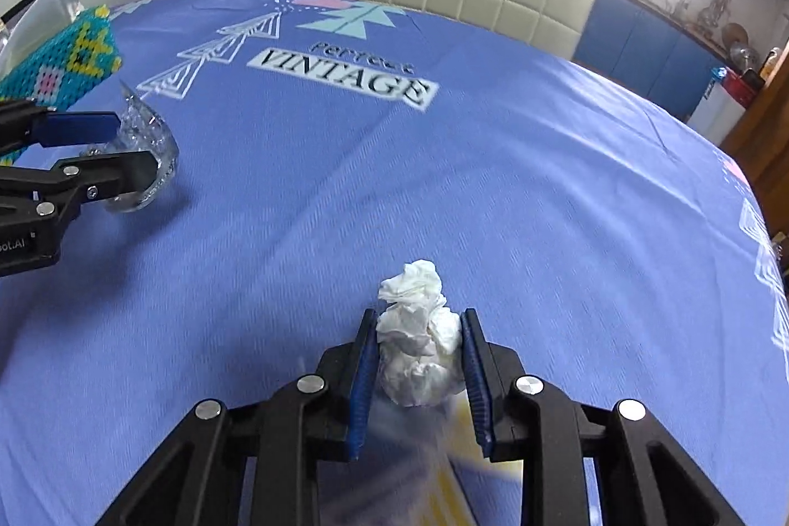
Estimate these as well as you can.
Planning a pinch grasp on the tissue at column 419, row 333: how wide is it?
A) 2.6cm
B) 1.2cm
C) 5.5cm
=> A
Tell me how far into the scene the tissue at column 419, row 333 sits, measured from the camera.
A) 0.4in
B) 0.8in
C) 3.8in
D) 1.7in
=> C
